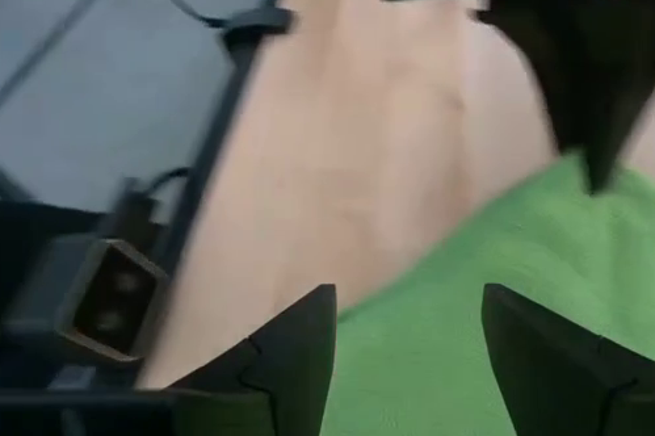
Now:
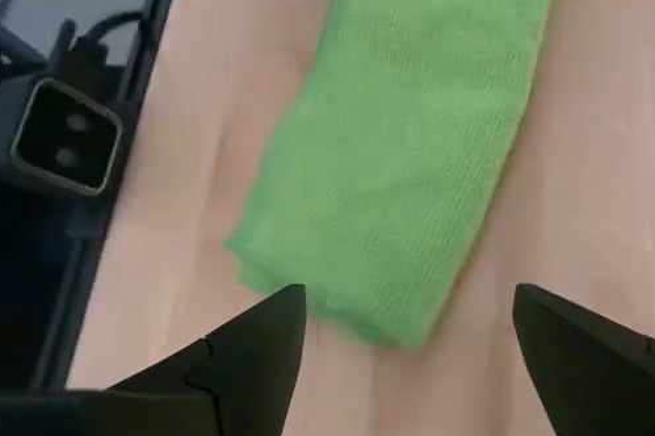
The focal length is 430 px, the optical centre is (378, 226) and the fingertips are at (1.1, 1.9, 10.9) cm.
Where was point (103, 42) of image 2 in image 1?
[151, 197]
